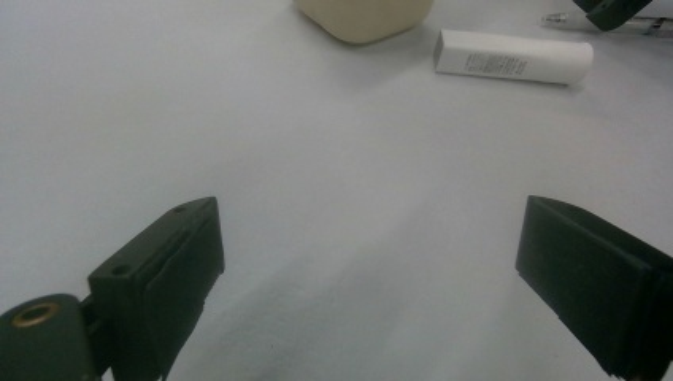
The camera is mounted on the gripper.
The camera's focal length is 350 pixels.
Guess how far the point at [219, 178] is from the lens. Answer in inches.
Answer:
Around 6.2 inches.
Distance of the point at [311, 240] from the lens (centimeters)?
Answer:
It's roughly 14.2 centimeters from the lens.
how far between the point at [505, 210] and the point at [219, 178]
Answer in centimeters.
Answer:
I'd say 13.2 centimeters.
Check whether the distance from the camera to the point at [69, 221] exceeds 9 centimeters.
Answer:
Yes
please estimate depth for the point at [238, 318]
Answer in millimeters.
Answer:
123 millimeters from the camera.
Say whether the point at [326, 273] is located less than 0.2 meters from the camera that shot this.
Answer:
Yes
